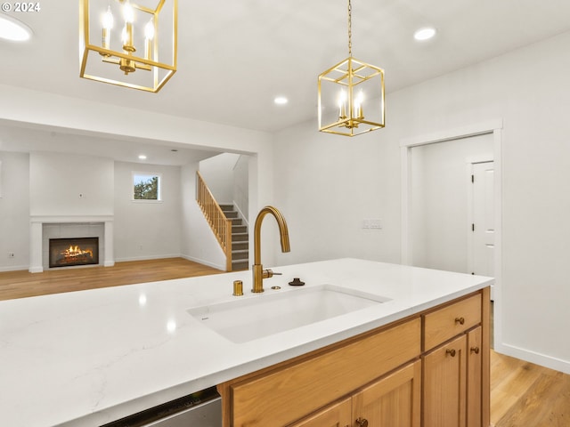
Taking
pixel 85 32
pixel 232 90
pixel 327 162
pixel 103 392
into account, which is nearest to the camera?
pixel 103 392

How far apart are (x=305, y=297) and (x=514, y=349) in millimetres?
2311

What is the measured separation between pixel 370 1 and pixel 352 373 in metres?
2.19

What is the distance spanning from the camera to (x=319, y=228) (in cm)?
458

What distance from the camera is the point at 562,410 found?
2.01m

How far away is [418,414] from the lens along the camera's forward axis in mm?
1225

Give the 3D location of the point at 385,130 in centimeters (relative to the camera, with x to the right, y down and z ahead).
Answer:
(115, -95, 370)

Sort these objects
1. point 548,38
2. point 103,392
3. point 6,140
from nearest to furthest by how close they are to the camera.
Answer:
1. point 103,392
2. point 548,38
3. point 6,140

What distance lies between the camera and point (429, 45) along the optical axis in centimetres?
263

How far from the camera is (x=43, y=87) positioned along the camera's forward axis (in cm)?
344

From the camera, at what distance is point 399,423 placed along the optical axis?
3.77 ft

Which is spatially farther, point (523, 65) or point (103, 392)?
point (523, 65)

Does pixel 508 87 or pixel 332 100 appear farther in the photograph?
pixel 332 100

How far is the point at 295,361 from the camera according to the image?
2.82 feet

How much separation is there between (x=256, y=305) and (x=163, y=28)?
2.26 meters

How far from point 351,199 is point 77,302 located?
3319 millimetres

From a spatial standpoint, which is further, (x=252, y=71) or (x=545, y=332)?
(x=252, y=71)

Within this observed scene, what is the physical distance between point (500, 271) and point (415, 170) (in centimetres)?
132

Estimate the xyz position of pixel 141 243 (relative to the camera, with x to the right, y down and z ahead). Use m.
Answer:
(-3.82, 0.79, 8.59)

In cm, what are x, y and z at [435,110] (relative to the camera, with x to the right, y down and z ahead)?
(151, -103, 324)

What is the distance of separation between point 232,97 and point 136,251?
20.4ft

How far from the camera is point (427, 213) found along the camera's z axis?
197 inches

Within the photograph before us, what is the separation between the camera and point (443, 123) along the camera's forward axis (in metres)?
3.17
